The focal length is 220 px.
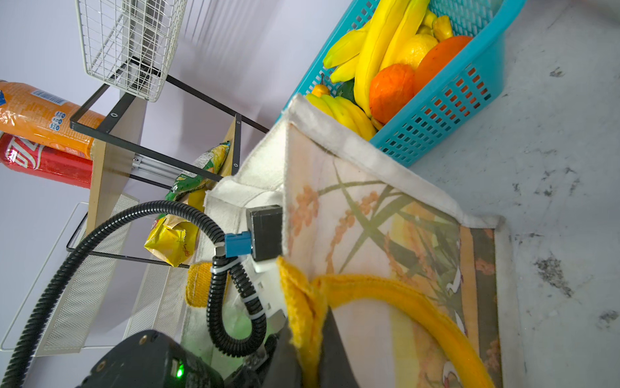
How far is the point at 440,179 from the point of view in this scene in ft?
0.884

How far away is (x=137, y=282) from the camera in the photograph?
630 mm

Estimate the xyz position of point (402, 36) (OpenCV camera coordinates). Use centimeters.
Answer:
(12.5, -19.8, 29.9)

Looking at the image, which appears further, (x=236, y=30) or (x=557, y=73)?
(x=236, y=30)

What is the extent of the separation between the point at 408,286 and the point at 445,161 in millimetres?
202

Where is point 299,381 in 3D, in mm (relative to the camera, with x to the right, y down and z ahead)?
(-3, 49, 64)

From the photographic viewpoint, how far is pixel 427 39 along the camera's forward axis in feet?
0.909

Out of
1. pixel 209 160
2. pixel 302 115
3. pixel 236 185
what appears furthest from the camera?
pixel 209 160

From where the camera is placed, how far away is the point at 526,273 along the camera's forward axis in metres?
0.189

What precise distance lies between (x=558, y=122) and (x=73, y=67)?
798 millimetres

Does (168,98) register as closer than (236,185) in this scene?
No

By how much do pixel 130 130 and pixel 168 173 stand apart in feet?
1.463

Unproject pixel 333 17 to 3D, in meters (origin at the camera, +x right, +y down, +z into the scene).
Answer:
(0.043, -0.297, 0.396)

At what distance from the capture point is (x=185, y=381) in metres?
0.105

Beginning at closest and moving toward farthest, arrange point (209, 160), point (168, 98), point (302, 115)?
point (302, 115) → point (209, 160) → point (168, 98)

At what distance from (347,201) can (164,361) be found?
4.42 inches

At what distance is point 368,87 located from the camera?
339mm

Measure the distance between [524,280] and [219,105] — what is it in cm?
52.9

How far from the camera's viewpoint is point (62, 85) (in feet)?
1.645

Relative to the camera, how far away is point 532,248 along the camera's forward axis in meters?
0.190

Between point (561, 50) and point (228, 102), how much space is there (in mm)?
566

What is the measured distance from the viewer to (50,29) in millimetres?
404

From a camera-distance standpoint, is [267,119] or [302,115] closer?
[302,115]
